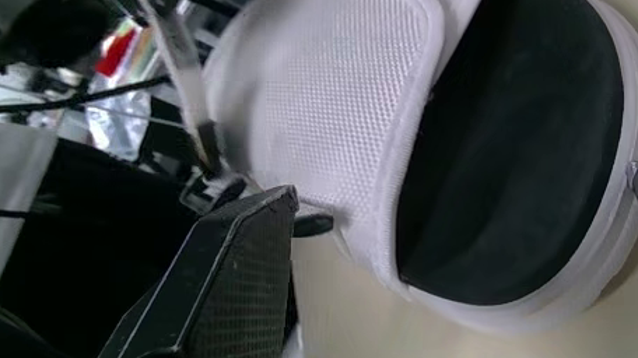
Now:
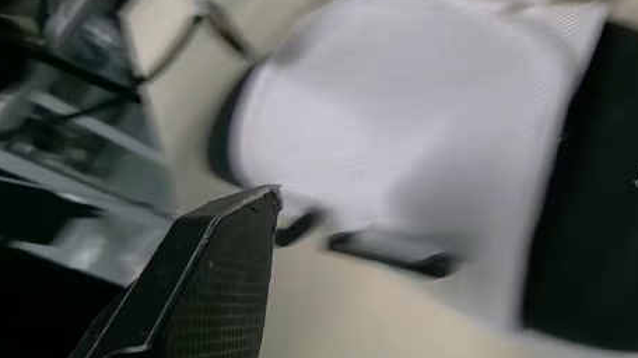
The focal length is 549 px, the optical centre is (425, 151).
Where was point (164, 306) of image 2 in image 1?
on the gripper
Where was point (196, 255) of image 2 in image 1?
on the gripper
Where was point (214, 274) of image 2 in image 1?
on the gripper
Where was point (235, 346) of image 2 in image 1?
on the gripper
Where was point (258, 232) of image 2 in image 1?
on the gripper
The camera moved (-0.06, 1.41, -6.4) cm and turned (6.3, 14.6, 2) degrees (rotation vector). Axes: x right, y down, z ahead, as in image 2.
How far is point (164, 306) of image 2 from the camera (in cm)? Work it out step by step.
In image 1: it moves with the camera, so can't triangulate
Estimated depth ≈ 6.2 cm
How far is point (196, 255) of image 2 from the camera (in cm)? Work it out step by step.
In image 1: it moves with the camera, so can't triangulate
Estimated depth ≈ 6.9 cm
